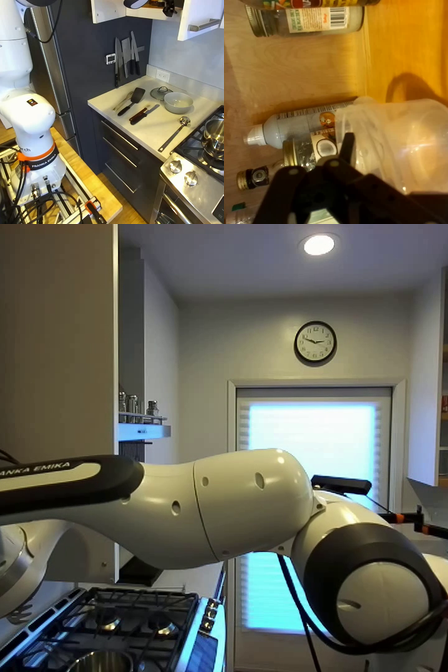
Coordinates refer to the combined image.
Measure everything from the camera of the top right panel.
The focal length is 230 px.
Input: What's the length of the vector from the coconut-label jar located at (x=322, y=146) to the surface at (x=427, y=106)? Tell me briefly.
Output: approx 7.3 inches
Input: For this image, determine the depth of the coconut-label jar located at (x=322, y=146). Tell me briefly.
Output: 12.4 inches, roughly.
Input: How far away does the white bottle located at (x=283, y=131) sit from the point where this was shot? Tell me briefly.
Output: Estimated at 14.2 inches.
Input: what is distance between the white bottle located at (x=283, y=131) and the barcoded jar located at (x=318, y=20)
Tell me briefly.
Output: Around 6.6 inches, point to point.
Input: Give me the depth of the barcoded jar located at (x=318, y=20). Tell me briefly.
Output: It's about 11.4 inches away.
